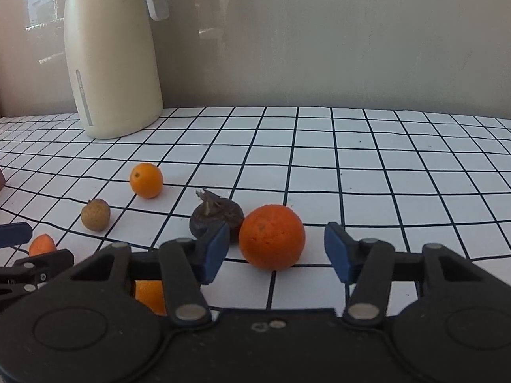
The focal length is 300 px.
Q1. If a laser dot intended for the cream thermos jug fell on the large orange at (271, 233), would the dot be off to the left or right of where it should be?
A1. right

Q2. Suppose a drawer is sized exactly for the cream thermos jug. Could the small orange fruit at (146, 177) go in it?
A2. yes

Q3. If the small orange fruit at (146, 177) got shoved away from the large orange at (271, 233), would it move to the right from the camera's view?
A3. no

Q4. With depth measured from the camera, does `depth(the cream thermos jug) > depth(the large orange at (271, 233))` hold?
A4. yes

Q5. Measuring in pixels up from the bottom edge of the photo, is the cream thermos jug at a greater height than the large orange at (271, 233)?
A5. yes

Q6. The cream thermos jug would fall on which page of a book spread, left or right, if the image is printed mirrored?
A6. right

